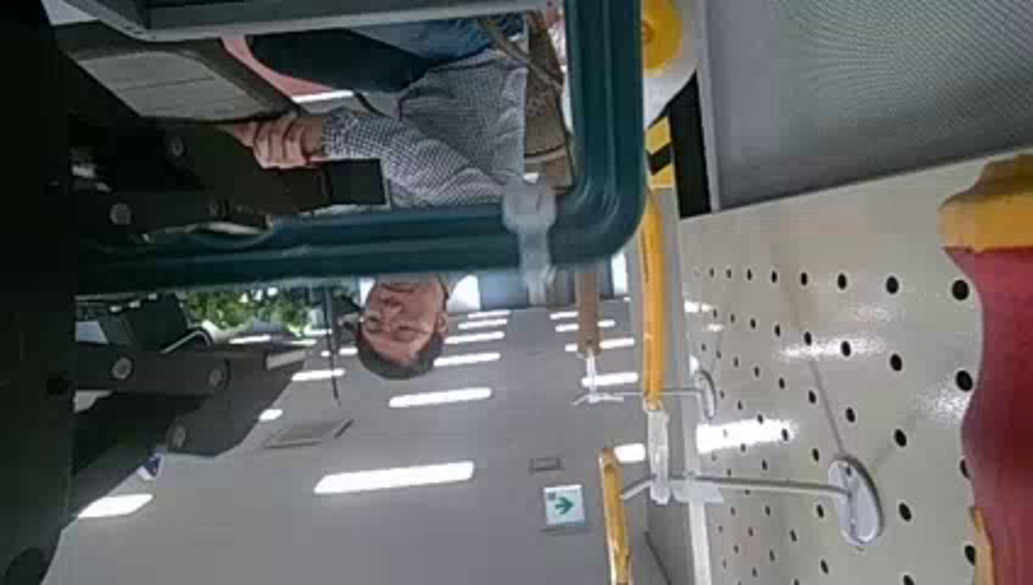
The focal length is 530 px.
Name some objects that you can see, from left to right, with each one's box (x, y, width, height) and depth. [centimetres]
1. yellow tube: [599, 448, 32, 137]; 38.5 cm
2. yellow tube: [638, 193, 27, 219]; 21.5 cm
3. white perforated panel: [680, 161, 307, 424]; 23.3 cm

